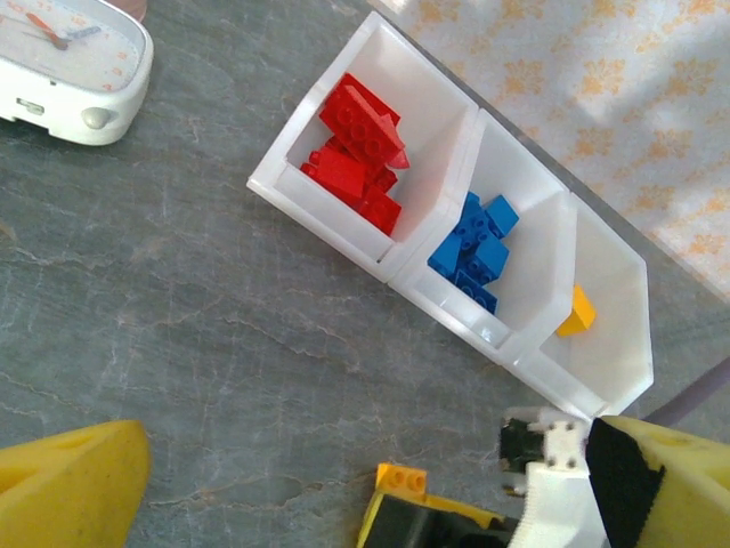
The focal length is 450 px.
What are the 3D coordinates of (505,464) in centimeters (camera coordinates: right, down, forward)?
(6.8, 8.8, 20.7)

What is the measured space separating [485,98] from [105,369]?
1.825 feet

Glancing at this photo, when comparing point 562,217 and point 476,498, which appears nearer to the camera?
point 476,498

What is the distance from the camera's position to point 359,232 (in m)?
0.313

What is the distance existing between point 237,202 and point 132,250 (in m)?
0.080

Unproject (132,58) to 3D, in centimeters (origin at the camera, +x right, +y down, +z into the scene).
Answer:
(-14.1, -13.4, 27.6)

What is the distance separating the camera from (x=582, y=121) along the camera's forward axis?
0.598 m

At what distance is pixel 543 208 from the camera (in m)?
0.425

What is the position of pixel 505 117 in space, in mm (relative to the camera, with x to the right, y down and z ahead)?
(202, -218, 617)

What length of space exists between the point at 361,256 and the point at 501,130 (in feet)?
0.604

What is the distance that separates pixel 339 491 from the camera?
278 mm

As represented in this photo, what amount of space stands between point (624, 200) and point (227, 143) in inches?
23.85

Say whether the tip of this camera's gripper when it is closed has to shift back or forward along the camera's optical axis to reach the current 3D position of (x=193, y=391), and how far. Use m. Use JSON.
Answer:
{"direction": "forward", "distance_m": 0.161}

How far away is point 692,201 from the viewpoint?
2.157 ft

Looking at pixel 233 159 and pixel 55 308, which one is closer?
pixel 55 308

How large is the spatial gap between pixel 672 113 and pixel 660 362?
315 millimetres

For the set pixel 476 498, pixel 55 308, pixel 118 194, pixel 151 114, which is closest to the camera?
pixel 55 308

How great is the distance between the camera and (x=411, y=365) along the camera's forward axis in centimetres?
34.6

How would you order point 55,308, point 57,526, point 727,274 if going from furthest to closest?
point 727,274
point 55,308
point 57,526

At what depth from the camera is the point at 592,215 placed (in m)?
0.429

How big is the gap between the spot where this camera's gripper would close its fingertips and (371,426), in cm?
22.5

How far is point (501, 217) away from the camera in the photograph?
42.4 cm

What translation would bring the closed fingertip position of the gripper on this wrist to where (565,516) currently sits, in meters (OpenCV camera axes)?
(0.087, 0.069, 0.098)

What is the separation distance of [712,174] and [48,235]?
0.766m

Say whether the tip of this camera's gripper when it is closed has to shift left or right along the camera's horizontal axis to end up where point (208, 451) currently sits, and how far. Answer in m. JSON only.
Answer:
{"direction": "left", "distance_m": 0.085}

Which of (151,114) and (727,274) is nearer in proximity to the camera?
(151,114)

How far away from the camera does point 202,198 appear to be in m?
0.303
